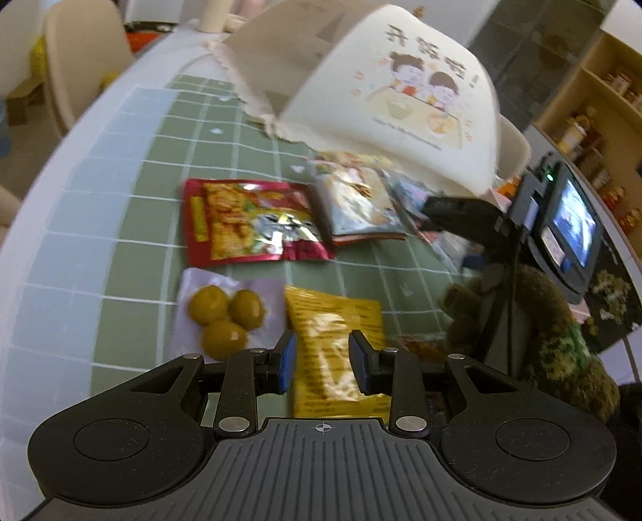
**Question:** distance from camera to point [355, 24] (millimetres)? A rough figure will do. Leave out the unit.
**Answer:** 320

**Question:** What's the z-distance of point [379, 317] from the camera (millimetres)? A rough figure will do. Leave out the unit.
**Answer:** 236

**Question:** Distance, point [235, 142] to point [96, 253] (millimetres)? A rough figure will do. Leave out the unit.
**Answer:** 201

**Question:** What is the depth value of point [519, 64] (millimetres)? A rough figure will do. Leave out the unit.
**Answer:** 1113

